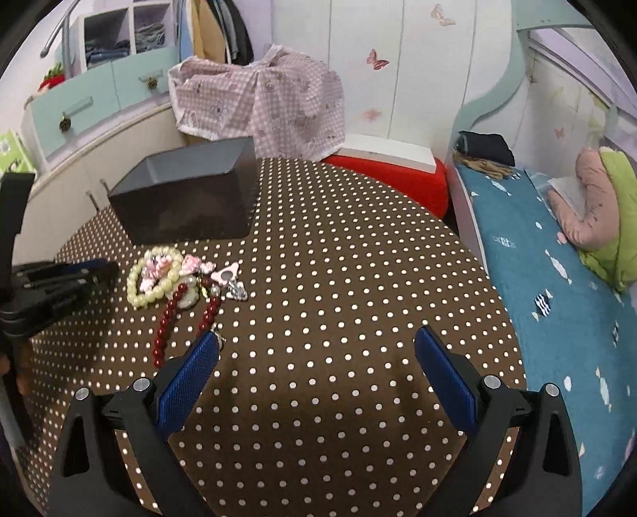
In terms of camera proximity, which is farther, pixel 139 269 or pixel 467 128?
pixel 467 128

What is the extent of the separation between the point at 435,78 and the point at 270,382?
1.541 m

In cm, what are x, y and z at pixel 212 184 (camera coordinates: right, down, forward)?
(-8.1, -6.5, 17.9)

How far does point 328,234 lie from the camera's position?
0.225 meters

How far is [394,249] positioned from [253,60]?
1.553m

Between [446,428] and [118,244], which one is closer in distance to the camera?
[446,428]

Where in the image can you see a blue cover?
(557,302)

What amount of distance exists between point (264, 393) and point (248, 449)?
3.7 centimetres

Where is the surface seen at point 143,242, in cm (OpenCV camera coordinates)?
(-18.3, -2.5, 21.8)

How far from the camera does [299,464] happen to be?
101mm

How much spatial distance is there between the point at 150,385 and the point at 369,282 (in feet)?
0.525

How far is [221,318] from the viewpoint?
16.5 cm

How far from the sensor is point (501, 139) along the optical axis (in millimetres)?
907

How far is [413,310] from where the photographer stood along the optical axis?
168mm

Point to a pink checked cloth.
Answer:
(259, 103)

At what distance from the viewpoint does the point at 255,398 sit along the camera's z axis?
0.128 metres

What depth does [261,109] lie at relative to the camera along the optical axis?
69.3cm

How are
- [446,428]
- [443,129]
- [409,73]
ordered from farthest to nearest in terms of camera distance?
[443,129] > [409,73] > [446,428]

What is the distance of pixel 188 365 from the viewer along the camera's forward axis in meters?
0.081
